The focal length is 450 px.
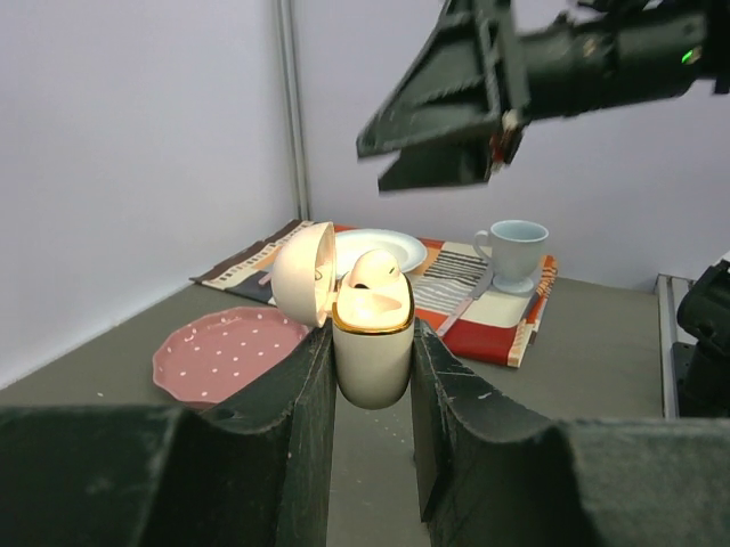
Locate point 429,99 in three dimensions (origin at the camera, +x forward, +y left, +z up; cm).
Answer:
(24.8, -3.3, 9.8)

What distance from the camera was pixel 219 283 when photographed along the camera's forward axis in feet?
2.504

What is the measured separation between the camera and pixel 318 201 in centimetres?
101.8

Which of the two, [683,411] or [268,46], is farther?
[268,46]

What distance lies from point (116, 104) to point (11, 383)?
0.393 meters

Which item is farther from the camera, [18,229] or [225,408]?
[18,229]

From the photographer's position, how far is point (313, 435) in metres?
0.085

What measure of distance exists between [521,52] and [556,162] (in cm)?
54.1

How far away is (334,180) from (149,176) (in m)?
0.393

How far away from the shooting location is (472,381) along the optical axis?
0.307 ft

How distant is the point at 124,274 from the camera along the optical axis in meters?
0.684

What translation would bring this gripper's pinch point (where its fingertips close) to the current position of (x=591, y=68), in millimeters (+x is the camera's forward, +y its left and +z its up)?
(113, -130, 141)

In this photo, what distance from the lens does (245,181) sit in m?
0.875

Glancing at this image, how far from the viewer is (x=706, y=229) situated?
0.688 m

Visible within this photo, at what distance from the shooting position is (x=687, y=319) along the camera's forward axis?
44.2 centimetres

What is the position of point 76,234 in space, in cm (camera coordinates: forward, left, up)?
(61.1, 40.7, 5.6)

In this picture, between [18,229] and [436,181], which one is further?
[18,229]

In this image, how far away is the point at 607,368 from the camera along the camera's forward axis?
54.3 centimetres

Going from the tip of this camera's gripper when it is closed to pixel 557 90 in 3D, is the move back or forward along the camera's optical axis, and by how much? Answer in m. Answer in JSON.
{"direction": "forward", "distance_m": 0.121}

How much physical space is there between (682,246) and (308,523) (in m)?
0.819

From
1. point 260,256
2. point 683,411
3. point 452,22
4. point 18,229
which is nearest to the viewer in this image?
point 452,22

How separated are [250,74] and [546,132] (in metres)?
0.545

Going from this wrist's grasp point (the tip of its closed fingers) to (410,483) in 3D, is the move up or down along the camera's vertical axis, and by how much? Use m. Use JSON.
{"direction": "down", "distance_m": 0.174}

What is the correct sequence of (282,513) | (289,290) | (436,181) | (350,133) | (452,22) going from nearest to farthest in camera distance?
(282,513)
(289,290)
(452,22)
(436,181)
(350,133)

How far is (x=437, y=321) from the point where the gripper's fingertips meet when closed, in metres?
0.493

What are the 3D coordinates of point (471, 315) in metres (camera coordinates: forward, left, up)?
(0.651, -0.147, -0.060)

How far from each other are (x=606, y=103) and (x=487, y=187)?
0.546 m
